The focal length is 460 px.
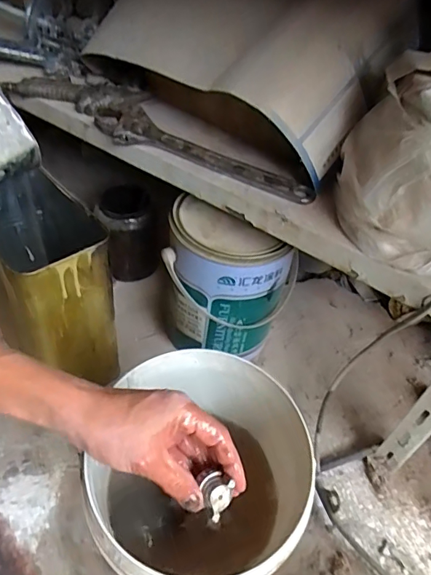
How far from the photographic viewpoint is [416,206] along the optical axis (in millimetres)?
400

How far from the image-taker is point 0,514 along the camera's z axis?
20.36 inches

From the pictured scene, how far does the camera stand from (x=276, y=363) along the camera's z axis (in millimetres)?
681

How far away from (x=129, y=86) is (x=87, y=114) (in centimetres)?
6.9

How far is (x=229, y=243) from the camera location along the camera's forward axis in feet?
1.773

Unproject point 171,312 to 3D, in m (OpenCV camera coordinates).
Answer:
(-0.070, 0.039, 0.716)

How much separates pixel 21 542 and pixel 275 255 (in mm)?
425

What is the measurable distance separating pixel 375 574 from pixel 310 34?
0.583m

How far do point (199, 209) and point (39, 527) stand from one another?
413 mm

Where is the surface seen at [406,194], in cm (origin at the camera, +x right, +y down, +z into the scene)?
(16.8, -8.2, 40.3)

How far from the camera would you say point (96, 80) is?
63.3 centimetres

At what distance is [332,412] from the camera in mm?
645

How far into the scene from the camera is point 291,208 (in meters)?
0.496

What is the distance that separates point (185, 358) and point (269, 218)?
0.566 ft

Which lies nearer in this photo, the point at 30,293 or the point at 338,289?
the point at 30,293

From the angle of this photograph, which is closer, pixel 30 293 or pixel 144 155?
pixel 30 293

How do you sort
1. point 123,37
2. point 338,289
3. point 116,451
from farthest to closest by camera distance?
point 338,289 > point 123,37 > point 116,451

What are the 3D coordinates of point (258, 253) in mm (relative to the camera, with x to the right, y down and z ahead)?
(51, -41, 539)

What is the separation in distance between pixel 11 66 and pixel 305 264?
1.861 feet

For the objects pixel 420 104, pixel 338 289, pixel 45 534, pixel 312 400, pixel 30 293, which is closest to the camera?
pixel 420 104

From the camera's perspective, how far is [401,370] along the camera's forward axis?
27.18 inches

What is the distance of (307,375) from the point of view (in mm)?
679

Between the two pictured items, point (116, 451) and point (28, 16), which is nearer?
point (116, 451)
